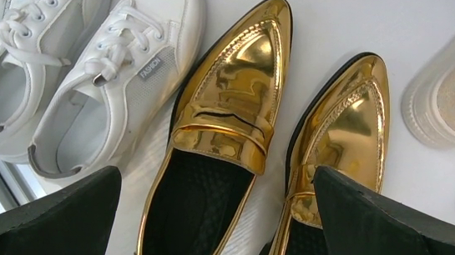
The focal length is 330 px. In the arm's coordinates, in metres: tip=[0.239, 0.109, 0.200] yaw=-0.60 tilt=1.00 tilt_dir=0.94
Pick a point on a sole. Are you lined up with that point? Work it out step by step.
Sole: at (422, 117)
Where the gripper would land if it went straight down: (209, 174)
Offset right in the picture ≈ 0.210 m
Offset up in the picture ≈ 0.056 m
Picture right, in the arm's axes = (cos(yaw), sin(yaw)) = (cos(-0.60), sin(-0.60)) = (0.825, -0.565)
Picture up, in the arm's axes = (-sin(yaw), cos(yaw)) = (0.565, 0.825)
Move = offset right · picture right + offset up · picture up = 0.210 · (0.825, -0.565) + 0.056 · (0.565, 0.825) = (0.205, -0.072) m
Target = tip + move = (0.239, 0.109) + (0.205, -0.072) = (0.444, 0.037) m
Length of the move = √(0.205² + (-0.072)²) = 0.217 m
Lined up (within 0.02 m)? 0.217 ≥ 0.02, so no
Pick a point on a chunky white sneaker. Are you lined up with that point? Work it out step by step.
Chunky white sneaker: at (56, 2)
Where the gripper would land if it went straight down: (209, 174)
Offset right in the picture ≈ -0.136 m
Offset up in the picture ≈ 0.149 m
Picture right, in the arm's axes = (cos(yaw), sin(yaw)) = (cos(-0.60), sin(-0.60)) = (0.825, -0.565)
Picture up, in the arm's axes = (-sin(yaw), cos(yaw)) = (0.565, 0.825)
Move = offset right · picture right + offset up · picture up = -0.136 · (0.825, -0.565) + 0.149 · (0.565, 0.825) = (-0.028, 0.200) m
Target = tip + move = (0.239, 0.109) + (-0.028, 0.200) = (0.211, 0.309) m
Length of the move = √((-0.028)² + 0.200²) = 0.202 m
Lined up (within 0.02 m)? 0.202 ≥ 0.02, so no
